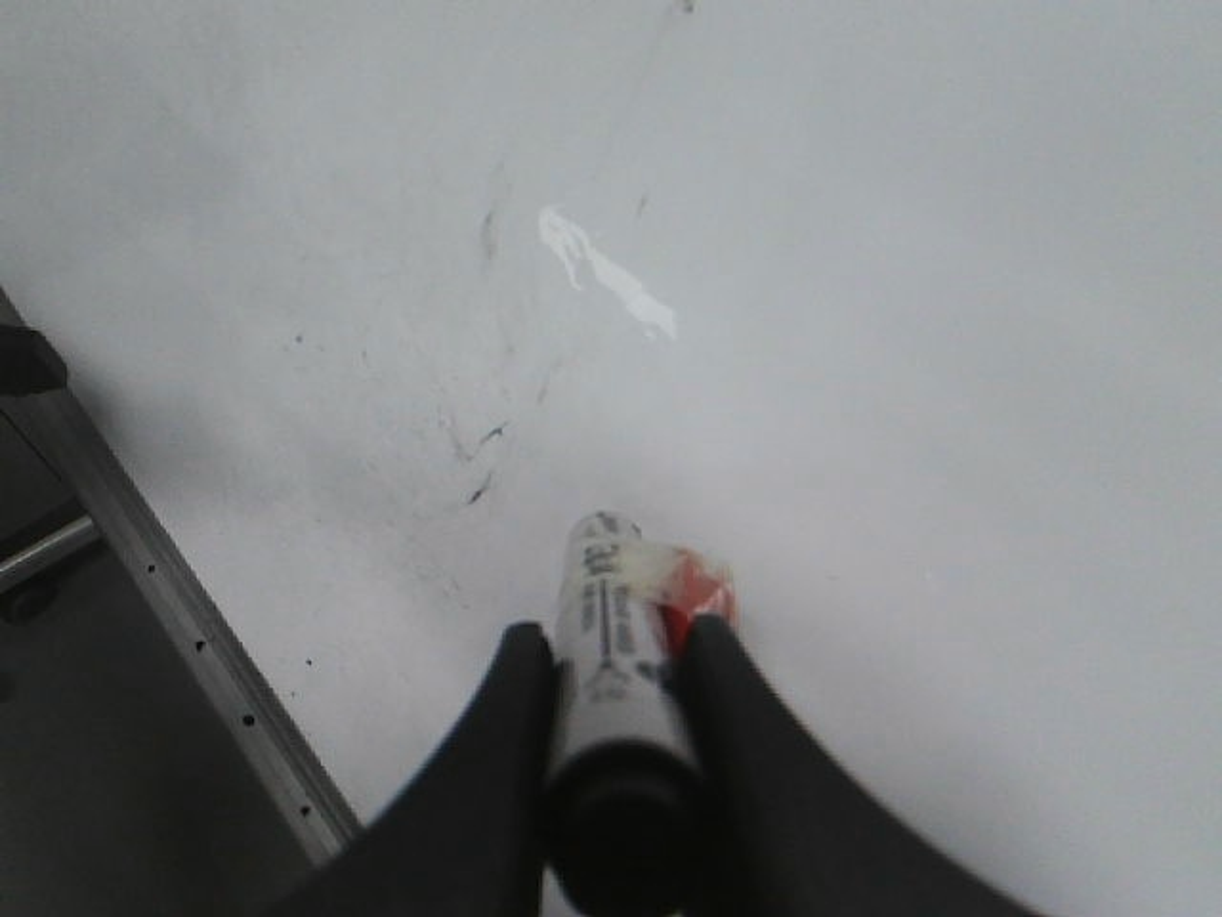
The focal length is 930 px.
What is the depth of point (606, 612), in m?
0.12
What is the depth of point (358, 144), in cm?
26.3
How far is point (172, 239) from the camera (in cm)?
30.4
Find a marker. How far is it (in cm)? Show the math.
Pixel: (621, 803)
Edge pixels: (558, 714), (680, 714)
Apparent size = 680 - 558 = 122 px
Actual size ≈ 1.2 cm
Distance from the camera = focal length × actual size / apparent size = 930 × 1.2 / 122 = 9.1 cm
